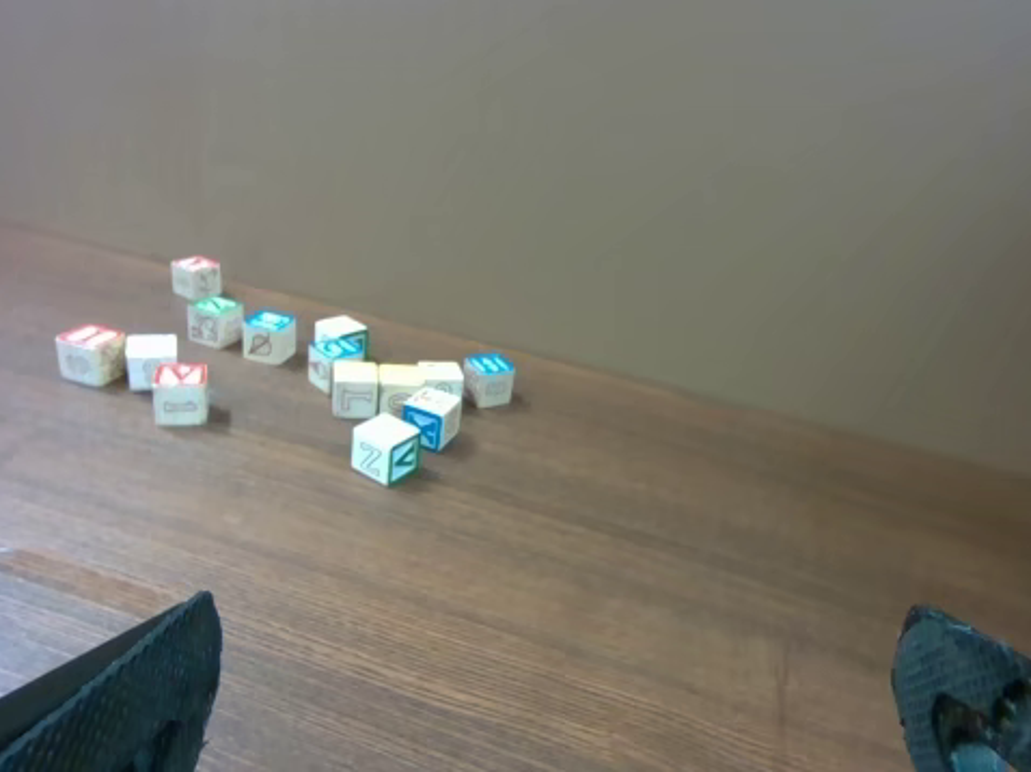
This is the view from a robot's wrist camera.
A grasp on the pale bird-marked cube seen at (385,447) requires a jaw opening of about 4.1 centimetres.
The distance between the lens and the pale bird-marked cube seen at (385,447) is 42.0 centimetres.
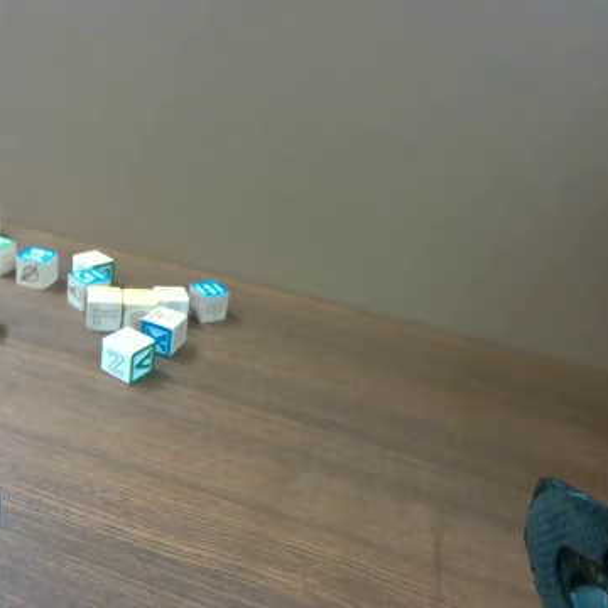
The distance between the lens and the pale bird-marked cube seen at (127,355) is 42.0 centimetres.
